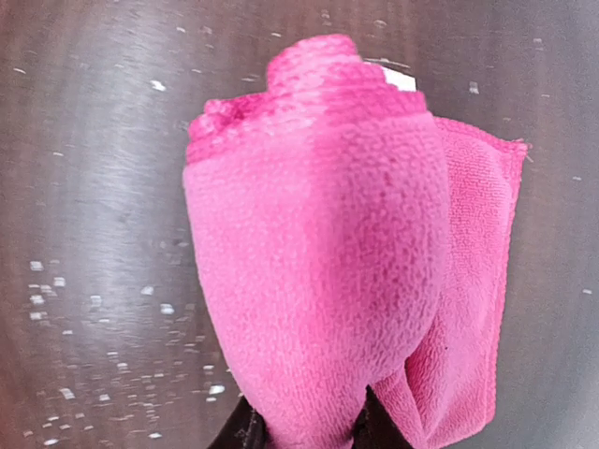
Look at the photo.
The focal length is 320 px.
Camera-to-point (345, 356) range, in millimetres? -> about 63 millimetres
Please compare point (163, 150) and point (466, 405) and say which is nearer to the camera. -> point (163, 150)
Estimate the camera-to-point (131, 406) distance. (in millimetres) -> about 110 millimetres
